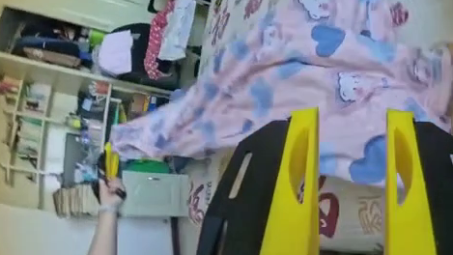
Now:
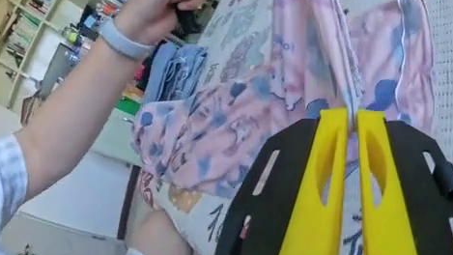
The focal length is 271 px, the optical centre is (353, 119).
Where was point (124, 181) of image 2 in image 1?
[167, 234]
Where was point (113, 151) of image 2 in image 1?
[148, 210]
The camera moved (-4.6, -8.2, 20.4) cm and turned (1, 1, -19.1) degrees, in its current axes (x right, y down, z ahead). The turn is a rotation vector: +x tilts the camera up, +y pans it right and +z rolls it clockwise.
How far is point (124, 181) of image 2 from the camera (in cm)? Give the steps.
In image 1: (167, 234)
Lens distortion: too large to triangulate
Depth by eye ≈ 264.9 cm
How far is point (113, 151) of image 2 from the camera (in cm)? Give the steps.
In image 1: (148, 210)
Lens distortion: too large to triangulate
Depth by eye ≈ 208.9 cm
